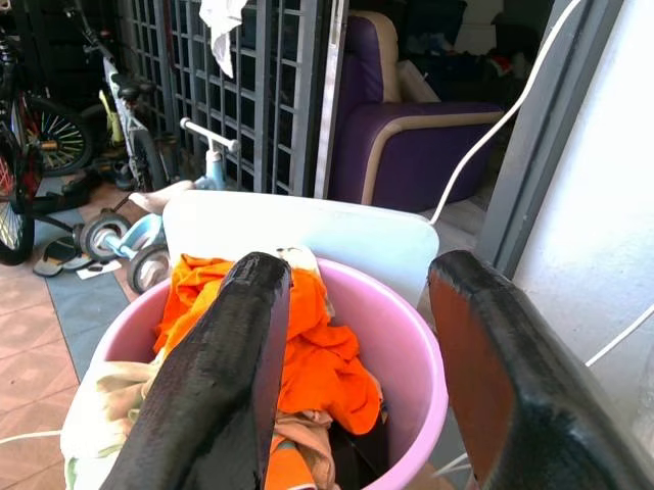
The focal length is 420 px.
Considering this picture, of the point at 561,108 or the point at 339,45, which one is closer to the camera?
the point at 561,108

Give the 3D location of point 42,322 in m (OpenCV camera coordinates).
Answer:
(-0.820, 0.239, 1.187)

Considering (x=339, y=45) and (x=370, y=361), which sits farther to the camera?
(x=339, y=45)

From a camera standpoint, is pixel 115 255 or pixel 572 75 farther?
pixel 115 255

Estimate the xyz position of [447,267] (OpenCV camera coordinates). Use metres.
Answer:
(0.026, 0.006, 0.092)

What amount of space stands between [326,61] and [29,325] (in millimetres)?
1177

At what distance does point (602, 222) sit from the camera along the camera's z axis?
761 millimetres

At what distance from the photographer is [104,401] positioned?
0.336m

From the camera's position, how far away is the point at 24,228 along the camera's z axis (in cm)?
139.7

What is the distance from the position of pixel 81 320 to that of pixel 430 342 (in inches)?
44.72

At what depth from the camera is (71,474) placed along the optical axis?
0.304 m

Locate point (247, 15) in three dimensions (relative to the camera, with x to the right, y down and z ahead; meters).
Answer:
(-0.250, -0.695, 1.290)

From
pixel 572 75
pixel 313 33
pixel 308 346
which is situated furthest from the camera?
pixel 313 33

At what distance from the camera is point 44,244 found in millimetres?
1488

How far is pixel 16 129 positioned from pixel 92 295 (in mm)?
699

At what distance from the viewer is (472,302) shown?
7.5cm

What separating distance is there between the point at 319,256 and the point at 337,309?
7.8 centimetres

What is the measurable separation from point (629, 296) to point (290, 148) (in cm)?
101.8

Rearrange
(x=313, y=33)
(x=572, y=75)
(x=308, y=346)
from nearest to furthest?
1. (x=308, y=346)
2. (x=572, y=75)
3. (x=313, y=33)

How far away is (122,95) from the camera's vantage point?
1.563 metres

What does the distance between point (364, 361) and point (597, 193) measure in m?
0.550

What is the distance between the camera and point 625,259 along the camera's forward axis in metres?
0.744

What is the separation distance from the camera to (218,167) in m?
1.502
